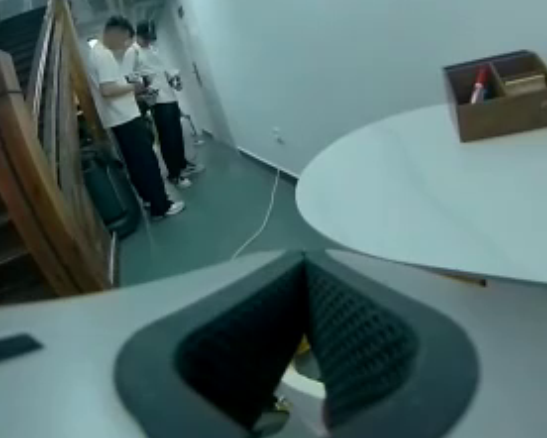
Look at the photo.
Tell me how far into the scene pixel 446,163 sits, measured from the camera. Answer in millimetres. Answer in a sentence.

The distance from the camera to pixel 446,163 is 446 millimetres.

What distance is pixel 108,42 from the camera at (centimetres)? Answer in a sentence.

Along the camera's viewing axis, pixel 108,42 is 204.1 centimetres out.

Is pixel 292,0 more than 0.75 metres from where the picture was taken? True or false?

true

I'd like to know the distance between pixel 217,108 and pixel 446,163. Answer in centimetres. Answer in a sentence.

The distance of pixel 217,108 from pixel 446,163 is about 317.9 centimetres.

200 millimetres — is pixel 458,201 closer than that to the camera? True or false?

false

